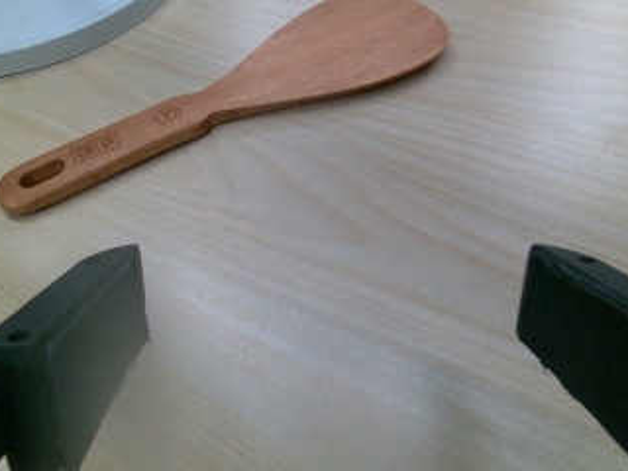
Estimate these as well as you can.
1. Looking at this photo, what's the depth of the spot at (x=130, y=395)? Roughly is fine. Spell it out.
five inches
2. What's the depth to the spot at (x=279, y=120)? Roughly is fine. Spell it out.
seven inches
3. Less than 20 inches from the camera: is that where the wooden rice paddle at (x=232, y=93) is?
yes
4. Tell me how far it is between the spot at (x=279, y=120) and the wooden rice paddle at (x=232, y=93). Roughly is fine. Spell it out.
one inch
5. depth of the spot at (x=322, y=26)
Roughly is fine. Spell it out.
nine inches
